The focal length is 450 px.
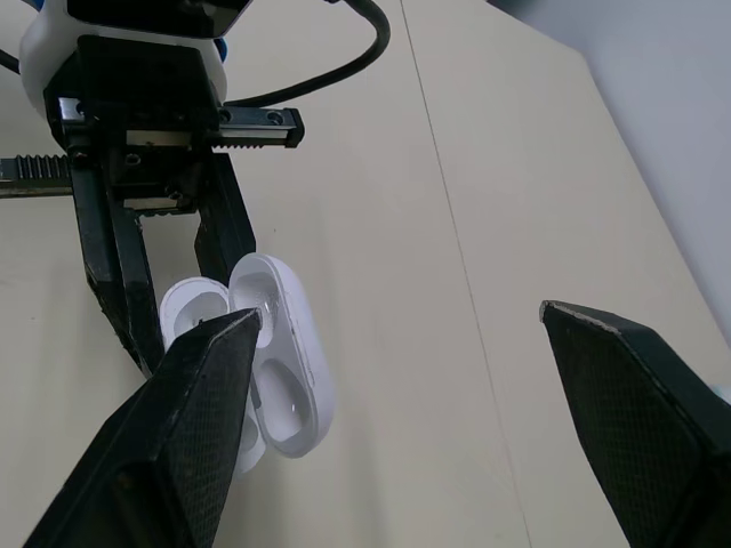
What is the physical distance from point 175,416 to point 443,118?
1.538 feet

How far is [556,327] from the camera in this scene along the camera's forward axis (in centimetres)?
9.4

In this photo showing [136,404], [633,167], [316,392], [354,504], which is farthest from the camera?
[633,167]

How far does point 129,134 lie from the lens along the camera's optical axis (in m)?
0.130

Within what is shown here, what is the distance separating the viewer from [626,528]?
0.234ft

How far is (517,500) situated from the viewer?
0.977 feet

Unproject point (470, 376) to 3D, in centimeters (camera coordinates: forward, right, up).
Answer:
(32.7, 7.5, -7.4)

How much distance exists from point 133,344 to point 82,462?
74 mm

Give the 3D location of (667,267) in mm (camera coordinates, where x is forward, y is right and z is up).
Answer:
(575, 392, 11)

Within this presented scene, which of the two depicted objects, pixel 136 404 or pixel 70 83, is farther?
pixel 70 83

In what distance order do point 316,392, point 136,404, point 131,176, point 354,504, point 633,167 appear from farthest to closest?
point 633,167 → point 354,504 → point 131,176 → point 316,392 → point 136,404

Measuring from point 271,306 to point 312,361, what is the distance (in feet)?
0.070

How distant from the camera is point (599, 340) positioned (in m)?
0.077

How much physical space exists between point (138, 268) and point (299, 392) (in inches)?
2.42

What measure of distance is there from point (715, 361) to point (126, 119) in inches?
25.15

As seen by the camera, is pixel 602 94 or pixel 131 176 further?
pixel 602 94

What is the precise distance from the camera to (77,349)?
21.0 cm

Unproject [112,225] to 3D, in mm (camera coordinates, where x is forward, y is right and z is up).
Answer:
(128, -74, 15)

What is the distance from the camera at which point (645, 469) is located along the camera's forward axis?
0.217 ft

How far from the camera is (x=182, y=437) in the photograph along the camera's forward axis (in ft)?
0.202

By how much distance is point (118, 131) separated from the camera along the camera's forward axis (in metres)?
0.128

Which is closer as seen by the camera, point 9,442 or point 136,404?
point 136,404
